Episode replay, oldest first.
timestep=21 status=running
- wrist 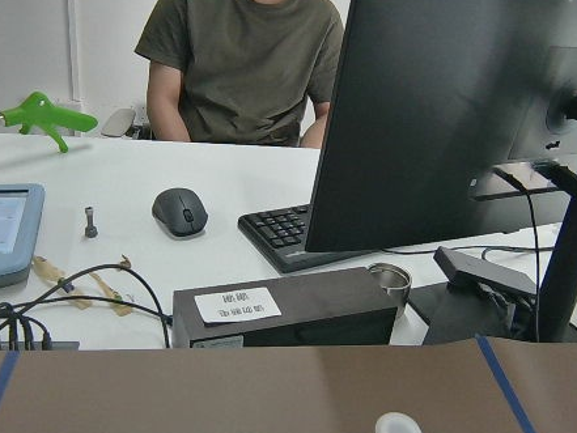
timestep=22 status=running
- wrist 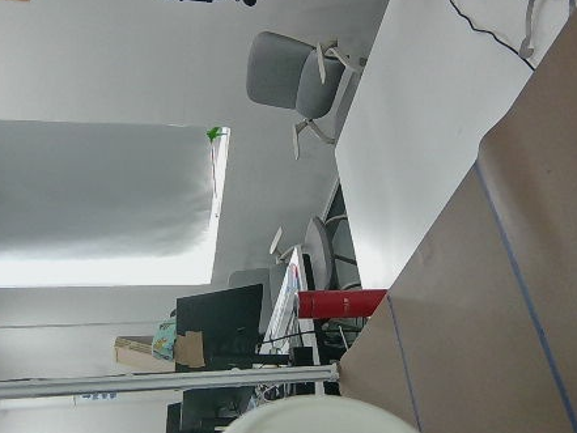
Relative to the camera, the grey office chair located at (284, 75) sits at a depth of 276.8 cm.
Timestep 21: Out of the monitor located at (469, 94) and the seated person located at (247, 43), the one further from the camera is the seated person.
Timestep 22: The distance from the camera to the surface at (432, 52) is 121.3 cm.
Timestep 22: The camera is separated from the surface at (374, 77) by 154.1 cm.
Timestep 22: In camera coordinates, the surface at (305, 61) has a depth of 270.3 cm.
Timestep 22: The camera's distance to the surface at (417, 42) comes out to 128.3 cm.
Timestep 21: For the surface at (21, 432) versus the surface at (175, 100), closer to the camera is the surface at (21, 432).
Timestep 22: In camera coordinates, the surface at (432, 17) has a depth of 121.3 cm.
